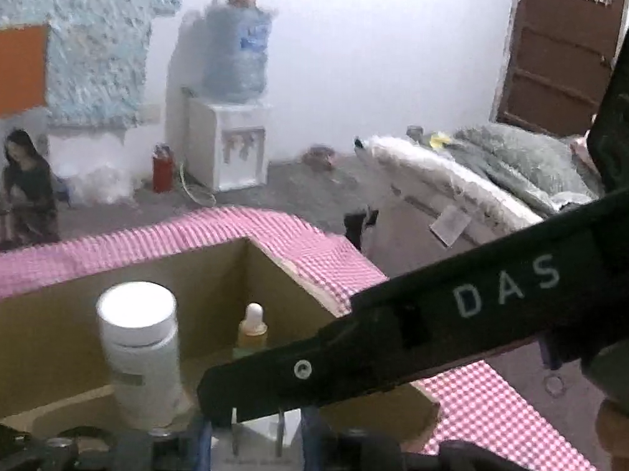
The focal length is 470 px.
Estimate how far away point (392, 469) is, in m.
0.085
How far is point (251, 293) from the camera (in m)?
0.396
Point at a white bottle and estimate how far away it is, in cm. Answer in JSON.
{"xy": [139, 331], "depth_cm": 28.5}
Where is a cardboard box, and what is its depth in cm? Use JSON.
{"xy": [21, 360], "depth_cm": 32.1}
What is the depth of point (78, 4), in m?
1.343
